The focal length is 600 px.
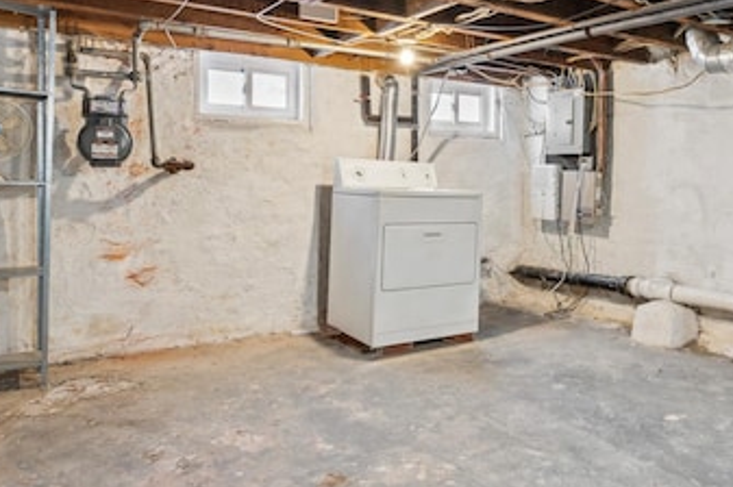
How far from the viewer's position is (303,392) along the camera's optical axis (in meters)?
3.19

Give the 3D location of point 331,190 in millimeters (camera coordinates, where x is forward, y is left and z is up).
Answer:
(4373, 209, 393)

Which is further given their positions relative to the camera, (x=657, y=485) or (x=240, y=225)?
(x=240, y=225)

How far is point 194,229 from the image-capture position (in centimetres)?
406

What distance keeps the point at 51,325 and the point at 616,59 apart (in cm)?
383

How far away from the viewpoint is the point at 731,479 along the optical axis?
2.05 metres

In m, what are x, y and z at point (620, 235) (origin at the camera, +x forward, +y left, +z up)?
(4.17, -1.87, 0.05)

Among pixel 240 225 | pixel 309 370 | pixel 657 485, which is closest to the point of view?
pixel 657 485

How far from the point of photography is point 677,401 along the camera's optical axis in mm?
2765

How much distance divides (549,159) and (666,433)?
2.51 meters

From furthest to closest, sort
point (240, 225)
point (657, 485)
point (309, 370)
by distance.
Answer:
point (240, 225), point (309, 370), point (657, 485)

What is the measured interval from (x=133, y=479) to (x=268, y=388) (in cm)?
92

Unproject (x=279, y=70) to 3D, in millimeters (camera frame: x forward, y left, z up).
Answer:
(4210, 563, 1196)

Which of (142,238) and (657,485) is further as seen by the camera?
(142,238)

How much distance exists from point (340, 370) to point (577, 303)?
208 centimetres

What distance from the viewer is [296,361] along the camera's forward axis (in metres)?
3.71

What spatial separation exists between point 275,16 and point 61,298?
1.98m

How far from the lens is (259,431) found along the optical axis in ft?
9.03

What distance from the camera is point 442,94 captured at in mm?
4787

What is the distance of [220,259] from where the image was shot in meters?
4.15

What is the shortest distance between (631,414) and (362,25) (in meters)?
2.48

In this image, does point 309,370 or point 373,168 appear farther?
point 373,168

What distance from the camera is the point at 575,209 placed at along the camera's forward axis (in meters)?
4.21
